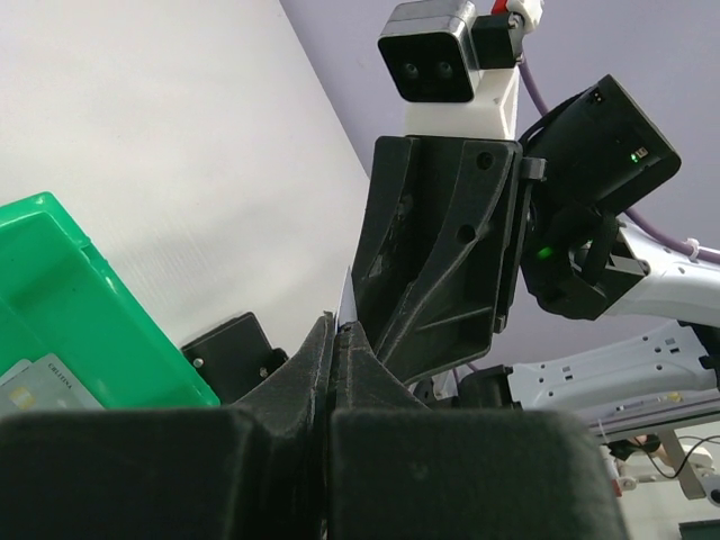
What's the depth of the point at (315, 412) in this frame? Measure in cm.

That's 7.6 centimetres.

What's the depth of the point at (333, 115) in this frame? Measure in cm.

That's 77.5 centimetres.

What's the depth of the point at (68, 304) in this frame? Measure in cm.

That's 23.2 centimetres.

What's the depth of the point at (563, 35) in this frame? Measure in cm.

That's 64.6 centimetres.

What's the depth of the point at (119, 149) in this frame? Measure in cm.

That's 35.6 centimetres.

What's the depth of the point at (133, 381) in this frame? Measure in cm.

That's 24.6 centimetres.

